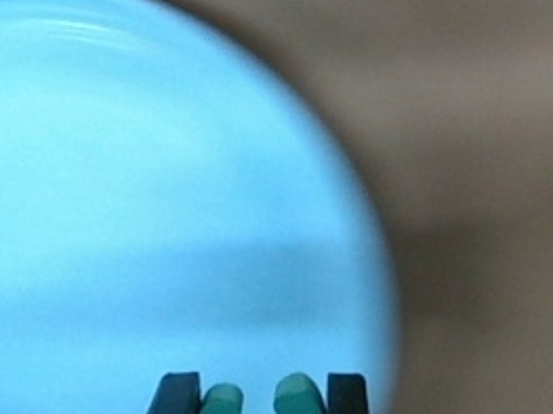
Say the depth of the spot at column 173, row 219. Use mm. Leave out the unit.

251

What's the z-distance of the spot at column 438, row 28 from the camera in mm? Leave out the unit.

219

What's the length of the vector from the spot at column 429, row 255 to the spot at column 85, row 17 in mm? Leave out the unit.

122

Measure the spot at column 30, row 244 to the spot at column 22, row 66, straight line. Use mm. Leave out the unit.

58

Estimate the true distance between the spot at column 173, row 219 and the spot at column 438, row 28. Use mm. Leave out the unit.

98

Estimate how far from the lens the spot at column 85, row 17 is. Use mm. Leave out the unit.

229

Estimate the distance from the camera to the spot at column 30, row 244. Use mm. Leave out the unit.

264

Say the depth of the spot at column 22, row 66. Use mm. Leave out the unit.

240

